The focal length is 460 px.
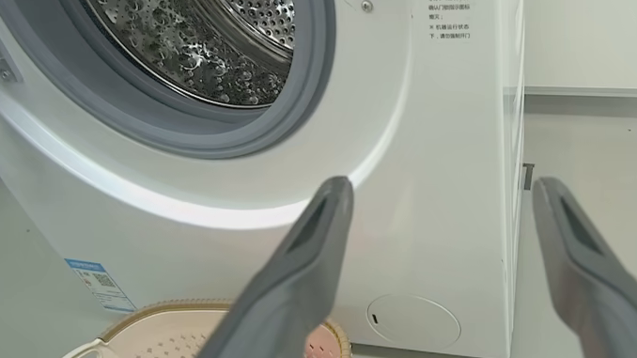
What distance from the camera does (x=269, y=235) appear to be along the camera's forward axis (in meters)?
0.497

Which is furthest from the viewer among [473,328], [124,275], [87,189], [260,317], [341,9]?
[124,275]

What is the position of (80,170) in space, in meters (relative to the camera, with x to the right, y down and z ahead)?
(-0.248, -0.010, 0.555)

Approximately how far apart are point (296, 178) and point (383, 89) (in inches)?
5.41

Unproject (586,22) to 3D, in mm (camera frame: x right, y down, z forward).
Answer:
(486, -294, 770)

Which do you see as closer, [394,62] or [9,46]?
[394,62]

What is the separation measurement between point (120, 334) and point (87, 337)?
248 mm

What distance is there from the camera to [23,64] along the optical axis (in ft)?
1.675

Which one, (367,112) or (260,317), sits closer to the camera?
(260,317)

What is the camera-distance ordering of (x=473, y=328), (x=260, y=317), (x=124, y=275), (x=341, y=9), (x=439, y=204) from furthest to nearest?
(x=124, y=275)
(x=473, y=328)
(x=439, y=204)
(x=341, y=9)
(x=260, y=317)

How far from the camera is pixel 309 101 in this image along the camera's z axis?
1.312 ft

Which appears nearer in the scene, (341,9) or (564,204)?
(564,204)

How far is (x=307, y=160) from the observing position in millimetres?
445

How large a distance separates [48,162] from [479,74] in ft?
1.526

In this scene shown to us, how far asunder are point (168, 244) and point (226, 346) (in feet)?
1.734

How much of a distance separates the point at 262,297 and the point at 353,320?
0.496 metres

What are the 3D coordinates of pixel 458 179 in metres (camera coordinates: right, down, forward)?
(0.115, -0.001, 0.374)

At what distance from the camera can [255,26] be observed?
818 mm

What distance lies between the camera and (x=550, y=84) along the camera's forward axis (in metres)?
0.875

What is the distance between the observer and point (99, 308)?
80.4 centimetres

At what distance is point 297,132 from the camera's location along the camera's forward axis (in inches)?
16.95

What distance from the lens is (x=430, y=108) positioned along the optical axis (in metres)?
0.343

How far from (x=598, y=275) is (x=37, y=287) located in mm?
981
